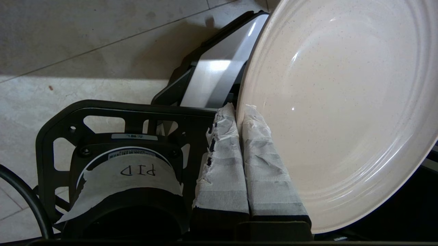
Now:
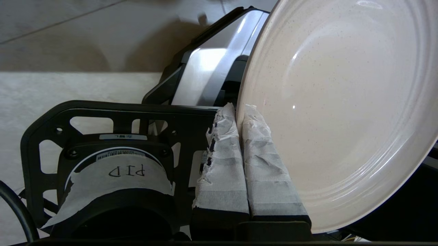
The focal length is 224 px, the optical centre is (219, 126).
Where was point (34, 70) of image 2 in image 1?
[107, 77]
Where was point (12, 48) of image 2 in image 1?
[93, 57]
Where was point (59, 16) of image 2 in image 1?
[132, 30]
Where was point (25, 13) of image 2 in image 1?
[107, 28]
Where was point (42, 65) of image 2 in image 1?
[114, 72]
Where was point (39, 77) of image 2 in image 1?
[111, 83]
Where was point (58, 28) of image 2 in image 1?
[131, 40]
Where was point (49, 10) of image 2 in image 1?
[126, 25]
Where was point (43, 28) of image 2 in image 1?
[118, 41]
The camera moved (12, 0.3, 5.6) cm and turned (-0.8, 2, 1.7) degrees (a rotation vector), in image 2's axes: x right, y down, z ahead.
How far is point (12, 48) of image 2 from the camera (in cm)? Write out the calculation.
Match in image 1: (93, 57)
Lens distortion: small
Corrected for the turn = (93, 57) rotated by (0.8, -2, -1.7) degrees = (80, 56)
Shift in x = 80 - 12 = 68 px
Pixels from centre = 80 - 219 = -139 px
Depth = (focal length * move right - pixels from centre * move ahead) / shift = (224 * 12 - (-139) * 5.6) / 68 = (2688 - (-778.4)) / 68 = 3466.4 / 68 = 51.0 cm
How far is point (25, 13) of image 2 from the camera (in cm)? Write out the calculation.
Match in image 1: (107, 28)
Lens distortion: small
Corrected for the turn = (107, 28) rotated by (0.8, -2, -1.7) degrees = (93, 26)
Shift in x = 93 - 25 = 68 px
Pixels from centre = 93 - 219 = -126 px
Depth = (focal length * move right - pixels from centre * move ahead) / shift = (224 * 12 - (-126) * 5.6) / 68 = (2688 - (-705.6)) / 68 = 3393.6 / 68 = 49.9 cm
